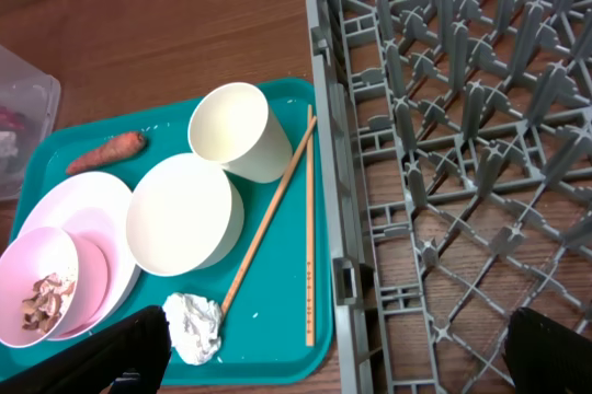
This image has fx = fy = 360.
sideways offset of the carrot at [126, 143] from fingertips - 24.8 cm to the left
sideways offset of the teal tray at [265, 355] from fingertips - 6.5 cm to the left
sideways offset of the white cup at [238, 138] from fingertips - 9.7 cm to the left
the teal tray at [265, 355] vertical alignment error from the gripper axis, hand camera - 19.3 cm down
the white cup at [238, 138] offset from fingertips along pointing direction - 26.5 cm
the teal tray at [265, 355] forward offset from fingertips along the approach axis - 15.9 cm
